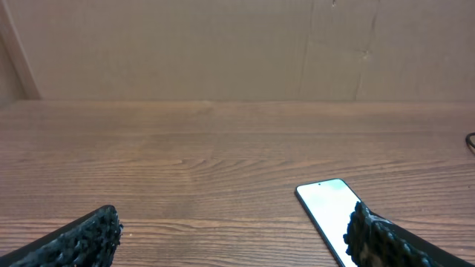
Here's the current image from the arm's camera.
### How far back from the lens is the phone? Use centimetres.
31.9

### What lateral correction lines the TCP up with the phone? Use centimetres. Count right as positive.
+11.9

